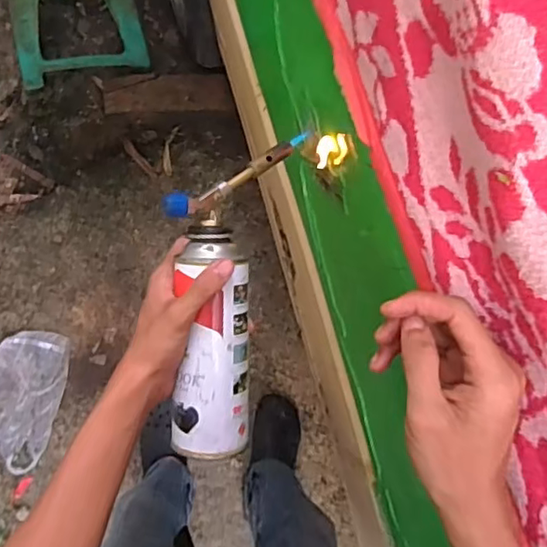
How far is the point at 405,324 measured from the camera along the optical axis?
15.28 inches

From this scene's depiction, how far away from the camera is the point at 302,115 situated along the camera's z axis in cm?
59.8

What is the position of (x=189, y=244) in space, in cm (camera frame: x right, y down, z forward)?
(-7.6, -3.1, 50.4)

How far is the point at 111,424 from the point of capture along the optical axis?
0.47 m

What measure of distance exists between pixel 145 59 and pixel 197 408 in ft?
3.28

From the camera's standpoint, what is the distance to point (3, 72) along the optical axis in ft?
4.23

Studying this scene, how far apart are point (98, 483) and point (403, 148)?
0.33 metres

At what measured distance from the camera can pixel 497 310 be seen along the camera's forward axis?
39.4 centimetres

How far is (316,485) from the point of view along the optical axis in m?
1.40

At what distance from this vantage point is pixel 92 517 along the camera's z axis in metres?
0.45

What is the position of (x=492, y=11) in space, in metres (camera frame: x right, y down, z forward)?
(0.108, -0.131, 0.272)

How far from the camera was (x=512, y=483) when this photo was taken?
416mm

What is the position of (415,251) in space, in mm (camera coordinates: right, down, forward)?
(99, -23, 434)

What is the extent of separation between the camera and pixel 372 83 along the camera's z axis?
1.361 ft
